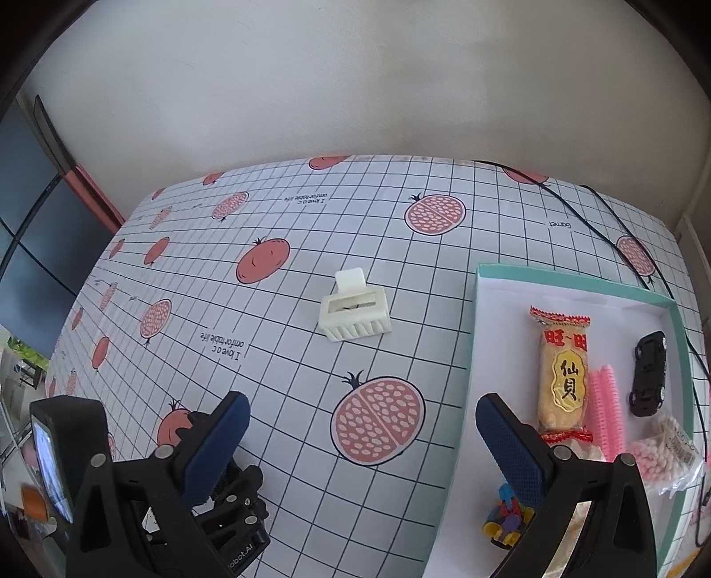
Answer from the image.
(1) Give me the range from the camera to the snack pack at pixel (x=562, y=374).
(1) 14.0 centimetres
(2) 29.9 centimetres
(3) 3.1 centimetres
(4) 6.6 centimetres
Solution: 1
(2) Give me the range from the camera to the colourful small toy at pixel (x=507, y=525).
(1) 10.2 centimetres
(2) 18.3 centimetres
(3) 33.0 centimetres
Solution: 1
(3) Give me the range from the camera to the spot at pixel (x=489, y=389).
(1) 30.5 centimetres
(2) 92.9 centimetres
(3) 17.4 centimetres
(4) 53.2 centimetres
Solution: 3
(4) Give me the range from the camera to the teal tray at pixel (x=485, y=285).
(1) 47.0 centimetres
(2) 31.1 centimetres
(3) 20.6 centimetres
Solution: 3
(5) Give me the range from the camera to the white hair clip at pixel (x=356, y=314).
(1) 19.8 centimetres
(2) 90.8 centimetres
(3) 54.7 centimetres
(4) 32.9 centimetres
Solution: 1
